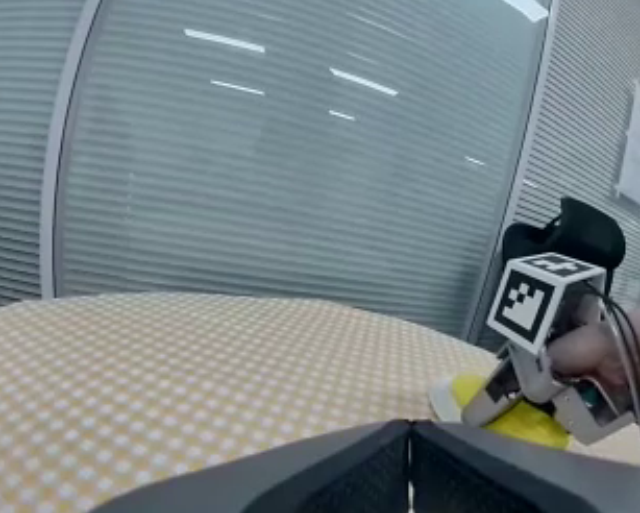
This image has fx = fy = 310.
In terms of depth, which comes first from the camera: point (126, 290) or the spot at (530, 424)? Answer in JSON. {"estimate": "spot at (530, 424)"}
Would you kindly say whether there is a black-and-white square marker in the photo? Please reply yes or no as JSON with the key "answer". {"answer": "yes"}
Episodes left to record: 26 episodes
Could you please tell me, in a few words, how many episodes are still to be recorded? 26 episodes
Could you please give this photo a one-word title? Robotics
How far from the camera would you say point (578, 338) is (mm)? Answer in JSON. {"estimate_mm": 181}
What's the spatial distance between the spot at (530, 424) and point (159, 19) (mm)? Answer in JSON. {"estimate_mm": 881}
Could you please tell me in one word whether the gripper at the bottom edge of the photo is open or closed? Closed
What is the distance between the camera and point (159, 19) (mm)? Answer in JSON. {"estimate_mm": 545}
